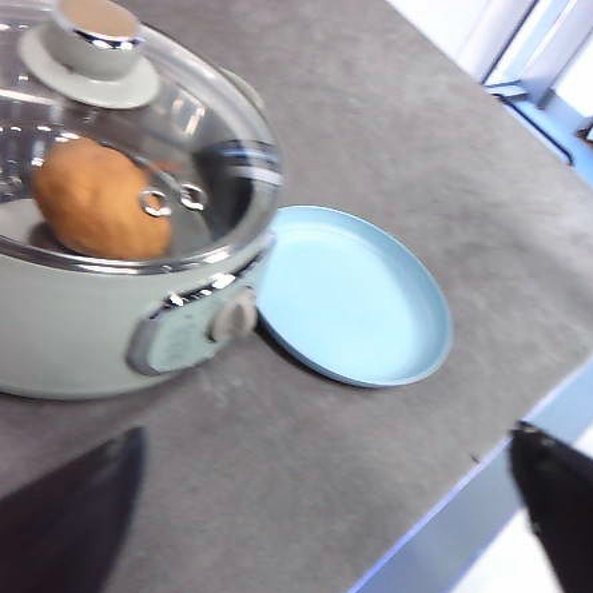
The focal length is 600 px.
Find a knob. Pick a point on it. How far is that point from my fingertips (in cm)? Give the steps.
Where the fingertips would meet: at (330, 443), depth ≈ 13.3 cm
Knob: at (235, 319), depth ≈ 36.9 cm
Ahead = object depth − fingertip depth = 36.9 − 13.3 = 23.6 cm
Right of the fingertips ≈ -5.8 cm
Down from the fingertips ≈ -2.8 cm
Straight-line distance = √(ahead² + right² + down²) = √(23.6² + (-5.8)² + (-2.8)²) = 24.5 cm
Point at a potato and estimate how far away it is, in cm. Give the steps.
Pixel: (87, 186)
Opposite edges: (52, 229), (147, 178)
Size in the image = √((147 − 52)² + (229 − 178)²) = 108 px
Actual size ≈ 6.5 cm
Depth = focal length × actual size / size in the image = 600 × 6.5 / 108 = 36.1 cm
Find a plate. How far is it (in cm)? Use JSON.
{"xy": [351, 303], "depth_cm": 54.2}
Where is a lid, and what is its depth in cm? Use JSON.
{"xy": [2, 80], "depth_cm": 37.8}
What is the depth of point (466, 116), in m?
0.927
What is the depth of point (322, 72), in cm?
81.4
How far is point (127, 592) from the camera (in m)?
0.331
